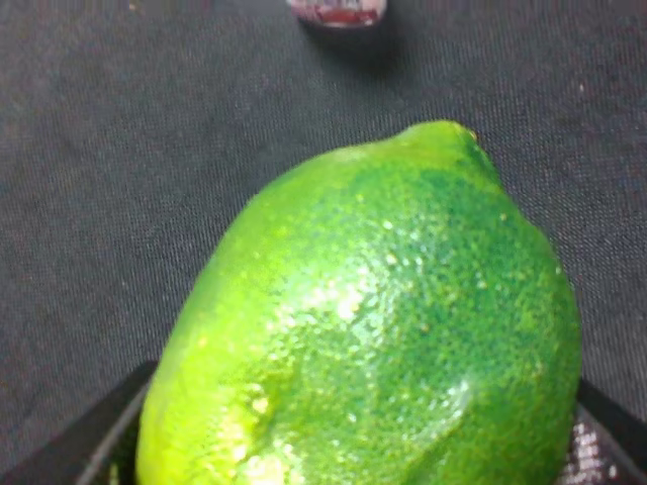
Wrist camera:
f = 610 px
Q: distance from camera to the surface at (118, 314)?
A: 27.5 cm
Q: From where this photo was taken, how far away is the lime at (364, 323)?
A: 8.0 cm
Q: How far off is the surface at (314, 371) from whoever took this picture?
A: 8.0 cm
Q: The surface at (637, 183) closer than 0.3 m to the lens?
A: yes
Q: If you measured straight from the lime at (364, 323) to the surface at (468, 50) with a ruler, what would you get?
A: 20.0 cm
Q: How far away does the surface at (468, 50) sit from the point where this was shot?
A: 25.0 cm
